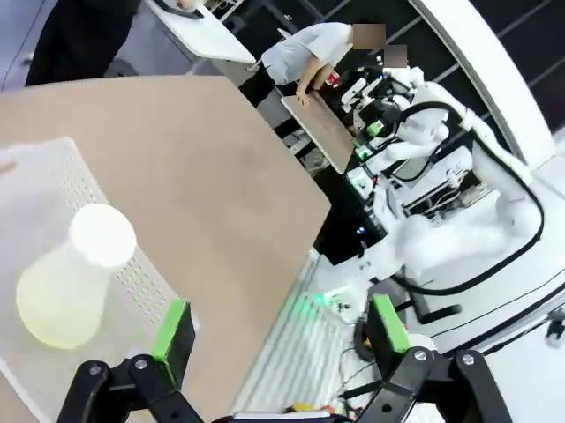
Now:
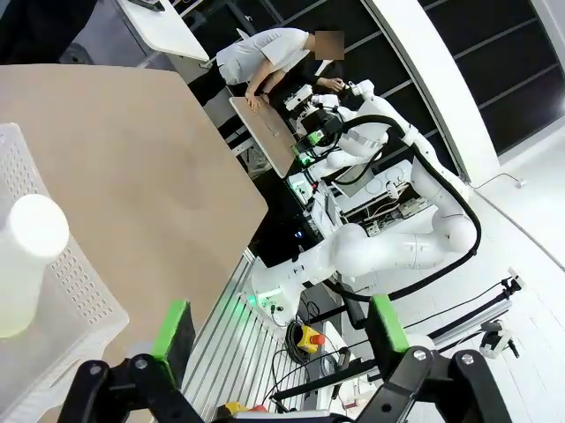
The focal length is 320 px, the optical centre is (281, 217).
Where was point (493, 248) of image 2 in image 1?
[555, 233]
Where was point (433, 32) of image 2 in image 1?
[473, 13]
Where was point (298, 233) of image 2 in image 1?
[361, 229]
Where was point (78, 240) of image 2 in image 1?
[141, 248]
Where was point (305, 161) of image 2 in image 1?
[362, 155]
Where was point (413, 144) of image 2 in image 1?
[471, 129]
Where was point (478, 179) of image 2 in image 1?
[534, 161]
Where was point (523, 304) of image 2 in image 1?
out of view
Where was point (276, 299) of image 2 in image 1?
[343, 297]
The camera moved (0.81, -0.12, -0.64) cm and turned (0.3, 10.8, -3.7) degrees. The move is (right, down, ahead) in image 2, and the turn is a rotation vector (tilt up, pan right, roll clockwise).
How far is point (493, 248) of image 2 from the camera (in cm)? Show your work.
Match in image 1: (555, 233)
Lens distortion: too large to triangulate
Depth by eye ≈ 307.7 cm
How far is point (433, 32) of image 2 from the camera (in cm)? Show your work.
Match in image 1: (473, 13)
Lens distortion: too large to triangulate
Depth by eye ≈ 360.4 cm
